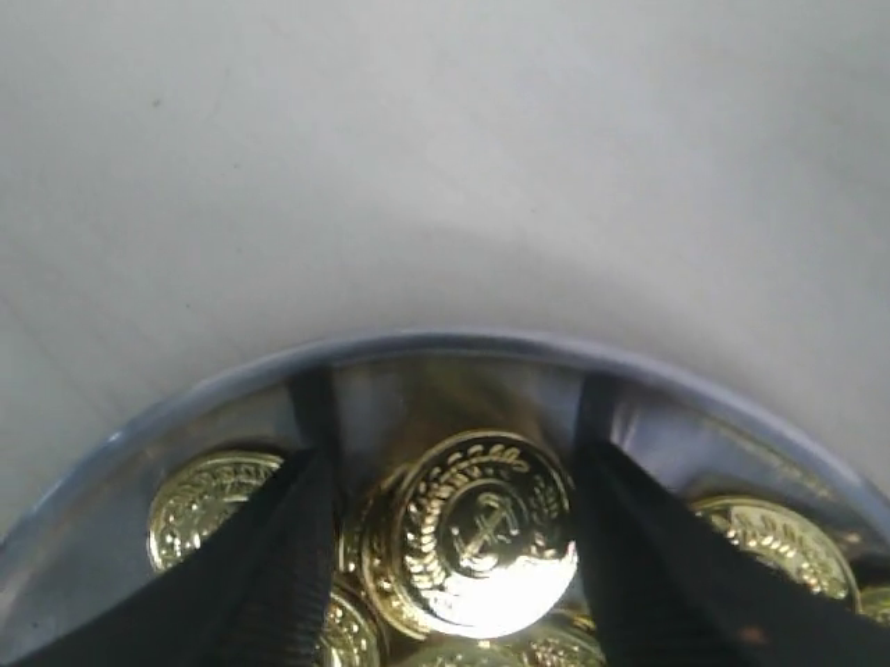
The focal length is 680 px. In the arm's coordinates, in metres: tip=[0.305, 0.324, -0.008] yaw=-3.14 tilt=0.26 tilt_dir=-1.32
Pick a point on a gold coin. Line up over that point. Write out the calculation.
Gold coin: at (473, 534)
Spot straight below the gripper: (451, 499)
Offset right in the image ~ 0.004 m
Offset up in the image ~ -0.003 m
Image right, in the arm's axes = (cos(yaw), sin(yaw)) = (cos(-3.14), sin(-3.14)) = (-1.000, -0.002)
Image up, in the arm's axes = (-sin(yaw), cos(yaw)) = (0.002, -1.000)
Move = offset right * image right + offset up * image up = 0.004 * (-1.000, -0.002) + (-0.003) * (0.002, -1.000) = (-0.004, 0.003) m
Goal = tip + move = (0.305, 0.324) + (-0.004, 0.003) = (0.301, 0.327) m
Length of the move = sqrt((-0.004)**2 + 0.003**2) = 0.005 m
Already lined up (within 0.02 m)? 0.005 < 0.02, so yes
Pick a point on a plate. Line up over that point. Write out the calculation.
Plate: at (419, 343)
Spot straight below the gripper: (451, 499)
Offset right in the image ~ -0.007 m
Offset up in the image ~ 0.026 m
Image right, in the arm's axes = (cos(yaw), sin(yaw)) = (cos(-3.14), sin(-3.14)) = (-1.000, -0.002)
Image up, in the arm's axes = (-sin(yaw), cos(yaw)) = (0.002, -1.000)
Move = offset right * image right + offset up * image up = -0.007 * (-1.000, -0.002) + 0.026 * (0.002, -1.000) = (0.007, -0.026) m
Goal = tip + move = (0.305, 0.324) + (0.007, -0.026) = (0.312, 0.298) m
Length of the move = sqrt(0.007**2 + (-0.026)**2) = 0.027 m
Already lined up (within 0.02 m)? 0.027 >= 0.02, so no
